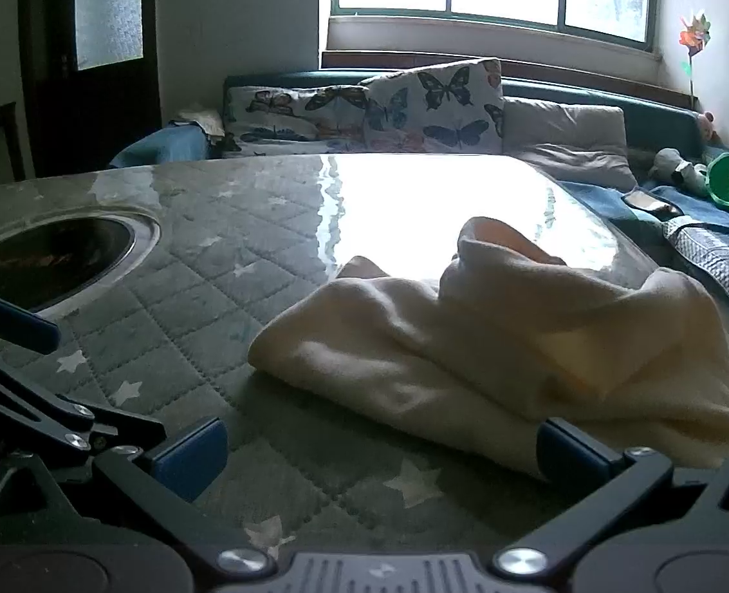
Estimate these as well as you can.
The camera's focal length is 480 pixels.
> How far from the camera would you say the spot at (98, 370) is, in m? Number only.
0.259
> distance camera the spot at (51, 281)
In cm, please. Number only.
36.5
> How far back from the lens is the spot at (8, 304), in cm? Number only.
19.7
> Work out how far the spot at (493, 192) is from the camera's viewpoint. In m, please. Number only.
0.535
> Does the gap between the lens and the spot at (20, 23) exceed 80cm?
Yes
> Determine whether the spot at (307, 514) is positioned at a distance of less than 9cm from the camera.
No
